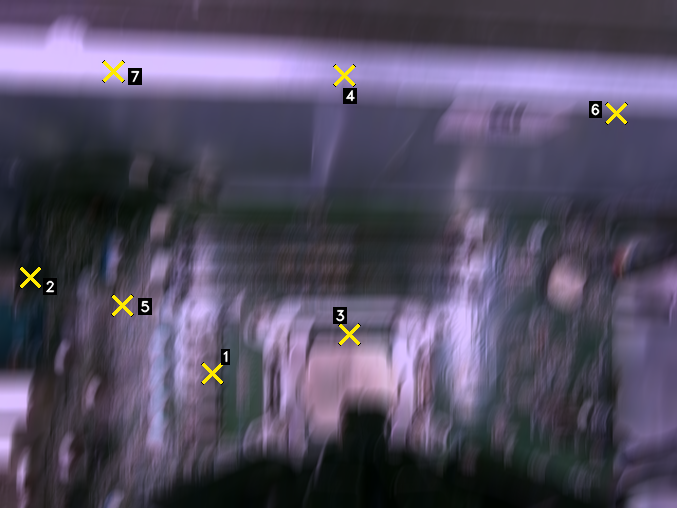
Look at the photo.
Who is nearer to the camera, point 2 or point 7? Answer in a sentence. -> In this photo, of point 2 and point 7, the one closer to the camera is point 7.
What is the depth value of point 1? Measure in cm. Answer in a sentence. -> The distance from the camera to point 1 is 20.0 cm.
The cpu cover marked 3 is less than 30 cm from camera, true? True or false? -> True
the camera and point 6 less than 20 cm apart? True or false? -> True
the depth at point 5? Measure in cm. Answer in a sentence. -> The estimated depth of point 5 from the camera is 20.5 cm.
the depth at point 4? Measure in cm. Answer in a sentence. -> Point 4 has a depth from the camera of 6.5 cm.
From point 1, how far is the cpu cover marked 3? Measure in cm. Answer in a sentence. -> The actual distance between point 1 and the cpu cover marked 3 is close to 6.8 cm.
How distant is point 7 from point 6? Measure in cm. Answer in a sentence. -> A straight line from point 6 to point 7 would be 10.8 cm long.
